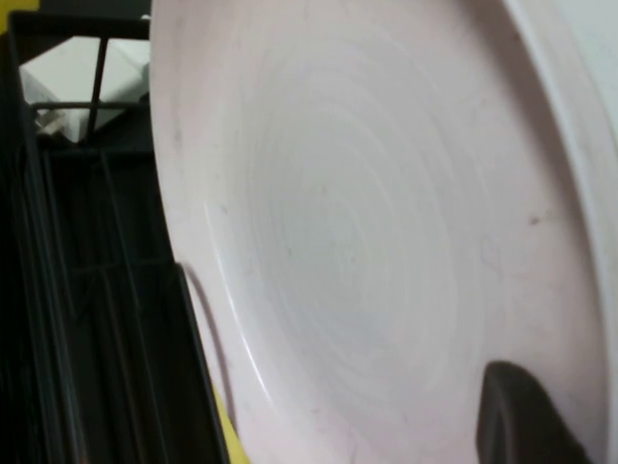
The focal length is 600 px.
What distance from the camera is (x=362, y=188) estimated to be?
17.6 centimetres

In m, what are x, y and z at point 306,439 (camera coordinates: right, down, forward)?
(-0.001, 0.076, 0.221)

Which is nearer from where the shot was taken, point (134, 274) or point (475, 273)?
point (475, 273)

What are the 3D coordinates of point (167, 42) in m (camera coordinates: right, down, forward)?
(-0.050, -0.067, 0.216)

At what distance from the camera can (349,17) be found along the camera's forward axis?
15.2 cm

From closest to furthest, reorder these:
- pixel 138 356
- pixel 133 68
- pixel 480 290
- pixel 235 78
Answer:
pixel 480 290, pixel 235 78, pixel 138 356, pixel 133 68

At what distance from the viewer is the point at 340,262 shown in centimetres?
19.9

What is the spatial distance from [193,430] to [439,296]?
18.4cm

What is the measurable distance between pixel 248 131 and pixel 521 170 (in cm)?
12.5

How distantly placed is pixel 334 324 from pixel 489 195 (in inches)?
3.99

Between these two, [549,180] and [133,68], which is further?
[133,68]

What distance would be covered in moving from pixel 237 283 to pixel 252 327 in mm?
19

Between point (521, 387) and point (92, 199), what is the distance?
0.273 metres

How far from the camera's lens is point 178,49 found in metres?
0.215

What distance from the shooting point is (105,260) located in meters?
0.313

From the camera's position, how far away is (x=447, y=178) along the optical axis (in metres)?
0.139

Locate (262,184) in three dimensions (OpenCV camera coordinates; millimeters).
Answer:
(-17, -18, 223)

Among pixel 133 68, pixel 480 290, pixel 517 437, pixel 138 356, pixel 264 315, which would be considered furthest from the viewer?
pixel 133 68

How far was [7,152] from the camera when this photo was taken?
1.067 ft

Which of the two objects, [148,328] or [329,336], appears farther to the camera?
[148,328]

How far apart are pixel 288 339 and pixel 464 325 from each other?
103 mm

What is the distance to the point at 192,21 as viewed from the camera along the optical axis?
0.203 meters

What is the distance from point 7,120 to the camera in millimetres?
333
